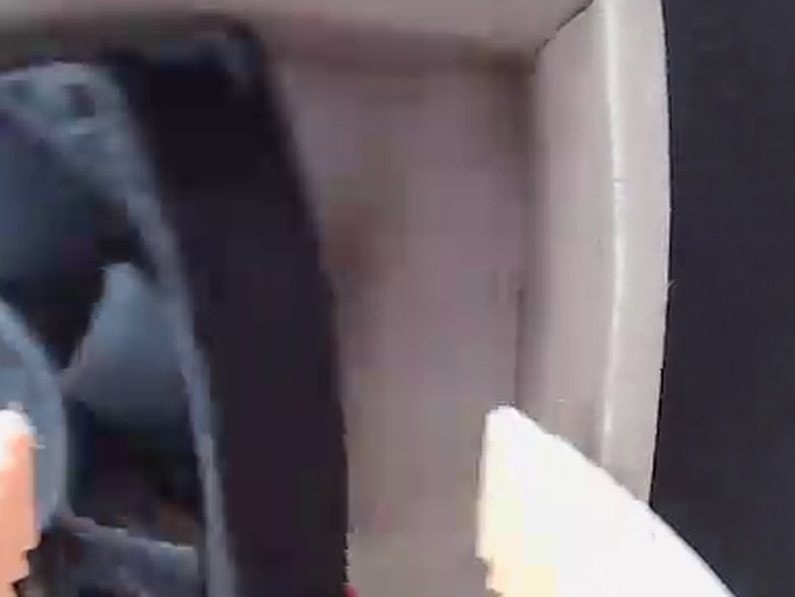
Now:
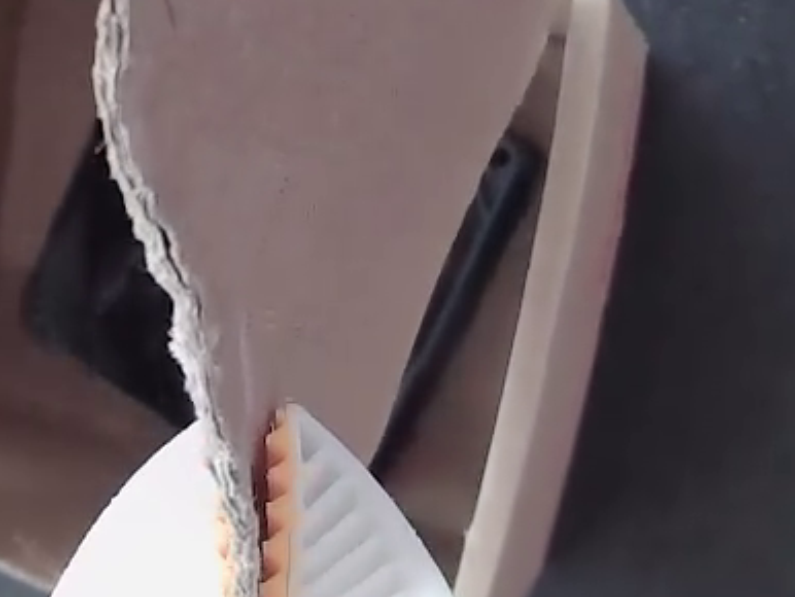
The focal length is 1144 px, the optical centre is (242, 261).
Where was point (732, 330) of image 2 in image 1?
[716, 420]
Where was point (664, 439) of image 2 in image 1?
hidden
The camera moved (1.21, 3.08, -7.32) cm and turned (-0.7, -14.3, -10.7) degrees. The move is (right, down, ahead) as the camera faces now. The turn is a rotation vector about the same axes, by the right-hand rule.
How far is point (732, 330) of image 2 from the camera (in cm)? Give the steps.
Same point in image 1: (716, 420)
Lens distortion: too large to triangulate
Estimated depth ≈ 23.6 cm
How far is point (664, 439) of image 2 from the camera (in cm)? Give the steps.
Same point in image 1: hidden, so can't triangulate
Estimated depth ≈ 24.3 cm
